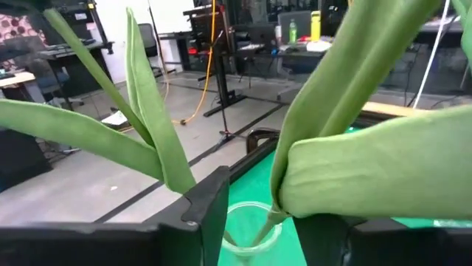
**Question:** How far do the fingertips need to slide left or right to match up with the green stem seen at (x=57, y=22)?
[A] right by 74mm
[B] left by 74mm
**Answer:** B

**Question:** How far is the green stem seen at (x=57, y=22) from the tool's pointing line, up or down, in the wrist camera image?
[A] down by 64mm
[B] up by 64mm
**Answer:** B

